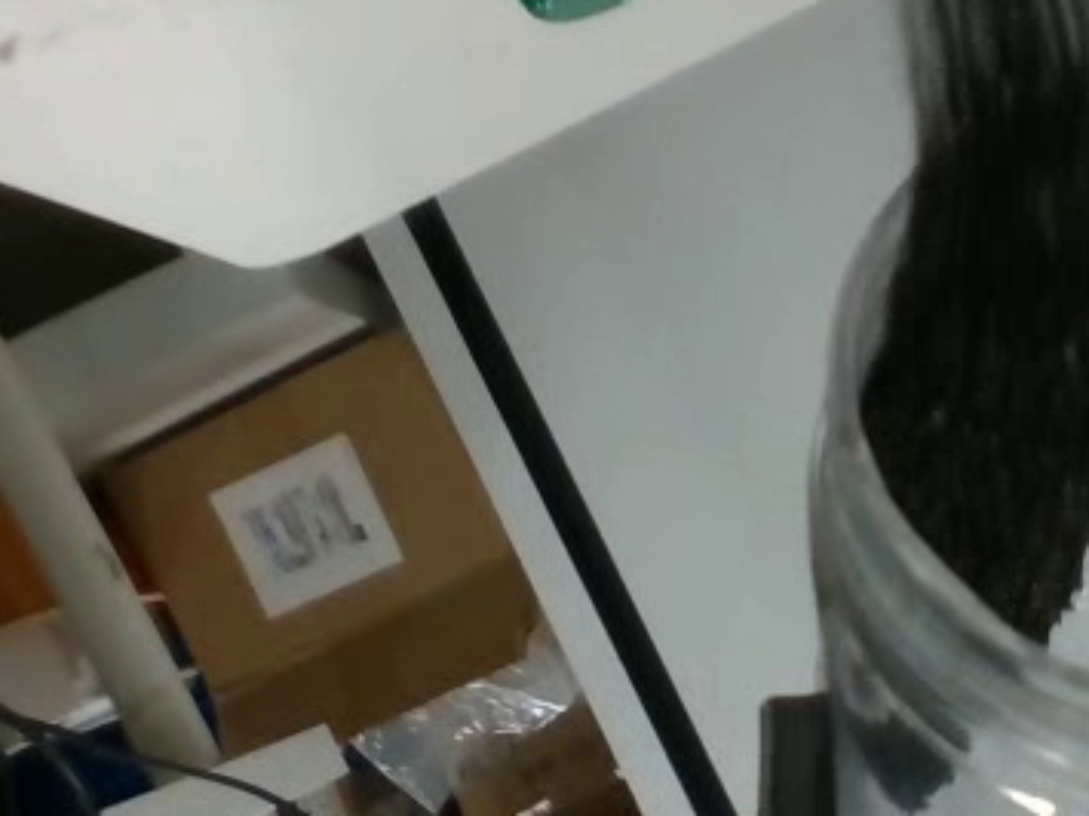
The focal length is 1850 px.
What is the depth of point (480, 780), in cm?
170.7
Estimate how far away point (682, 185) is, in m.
1.050
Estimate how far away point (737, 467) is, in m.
1.062
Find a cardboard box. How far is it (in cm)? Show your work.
Position in the image: (296, 529)
Edge pixels: (249, 401), (400, 710)
Size in the image = √((400 - 249)² + (710 - 401)²) = 344 px
Real size ≈ 23.3 cm
Distance = focal length × real size / size in the image = 1850 × 23.3 / 344 = 125.3 cm
